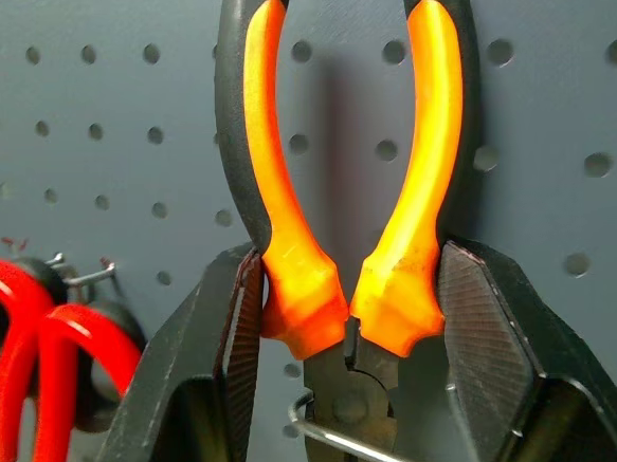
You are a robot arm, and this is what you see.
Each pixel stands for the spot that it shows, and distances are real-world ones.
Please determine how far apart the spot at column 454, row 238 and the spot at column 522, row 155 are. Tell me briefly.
About 1.5 inches.

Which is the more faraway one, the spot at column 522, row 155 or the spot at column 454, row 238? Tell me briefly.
The spot at column 522, row 155, I'd say.

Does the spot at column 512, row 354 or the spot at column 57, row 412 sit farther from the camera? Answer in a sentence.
It's the spot at column 57, row 412.

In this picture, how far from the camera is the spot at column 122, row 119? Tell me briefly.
Roughly 5.5 inches.

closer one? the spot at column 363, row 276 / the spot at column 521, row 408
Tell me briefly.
The spot at column 521, row 408, I think.

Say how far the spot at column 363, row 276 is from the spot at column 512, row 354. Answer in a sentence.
The distance is about 1.3 inches.

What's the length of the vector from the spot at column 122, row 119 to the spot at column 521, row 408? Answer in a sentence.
That's roughly 5.4 inches.

